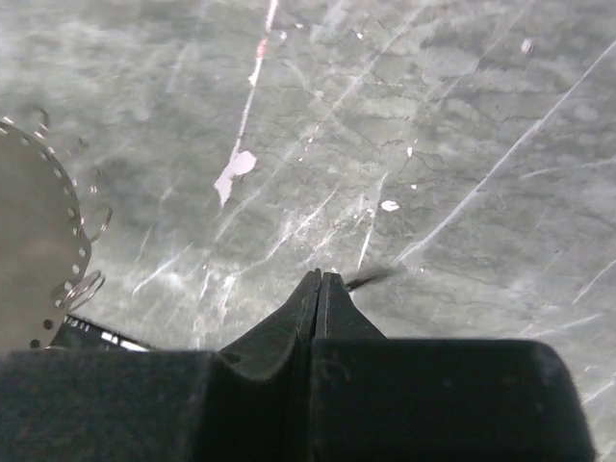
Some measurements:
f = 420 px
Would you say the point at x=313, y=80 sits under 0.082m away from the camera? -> Nope.
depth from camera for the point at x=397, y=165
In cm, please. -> 20.4cm.
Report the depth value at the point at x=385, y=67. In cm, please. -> 19.3cm.
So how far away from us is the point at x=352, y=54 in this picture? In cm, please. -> 19.5cm.
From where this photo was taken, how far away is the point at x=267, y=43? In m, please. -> 0.202m.
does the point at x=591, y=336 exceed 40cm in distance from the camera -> Nope.
